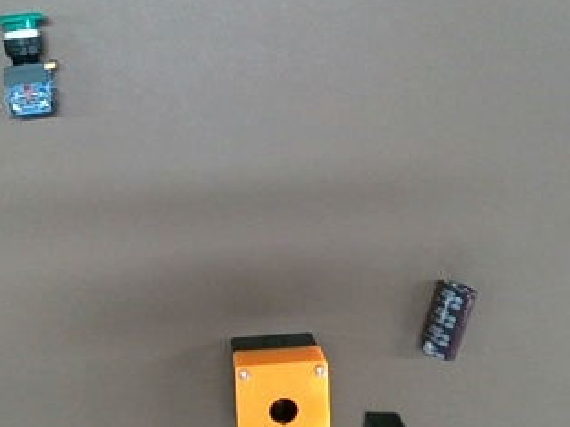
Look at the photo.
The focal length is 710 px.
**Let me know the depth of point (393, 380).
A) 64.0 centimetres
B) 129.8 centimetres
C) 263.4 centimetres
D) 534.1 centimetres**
A

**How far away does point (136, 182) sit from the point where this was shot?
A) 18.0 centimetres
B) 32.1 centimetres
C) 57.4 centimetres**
C

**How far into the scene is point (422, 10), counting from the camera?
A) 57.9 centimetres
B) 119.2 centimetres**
A

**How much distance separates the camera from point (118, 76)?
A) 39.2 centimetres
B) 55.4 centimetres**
B

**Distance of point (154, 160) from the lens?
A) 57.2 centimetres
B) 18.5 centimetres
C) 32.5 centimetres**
A

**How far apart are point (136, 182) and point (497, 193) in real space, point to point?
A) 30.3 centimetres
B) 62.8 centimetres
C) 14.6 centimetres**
A

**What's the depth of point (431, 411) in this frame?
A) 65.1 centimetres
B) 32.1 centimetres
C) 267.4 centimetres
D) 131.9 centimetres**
A

